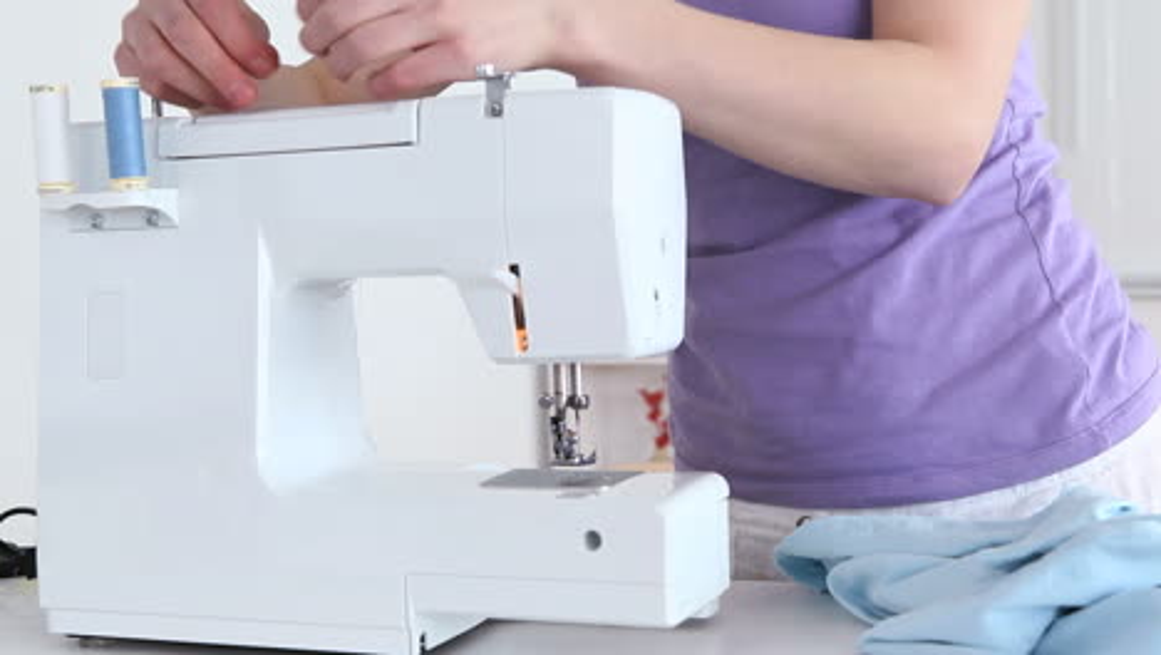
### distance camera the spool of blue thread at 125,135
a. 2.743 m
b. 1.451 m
b.

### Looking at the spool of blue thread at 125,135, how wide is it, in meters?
0.020 m

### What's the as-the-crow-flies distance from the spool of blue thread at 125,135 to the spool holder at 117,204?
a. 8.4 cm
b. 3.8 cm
b.

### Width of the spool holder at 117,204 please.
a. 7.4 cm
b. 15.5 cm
a.

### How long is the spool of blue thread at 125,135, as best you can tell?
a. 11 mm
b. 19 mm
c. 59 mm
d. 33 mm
c.

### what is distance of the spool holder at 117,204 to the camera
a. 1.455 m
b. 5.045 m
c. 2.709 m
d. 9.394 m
a.

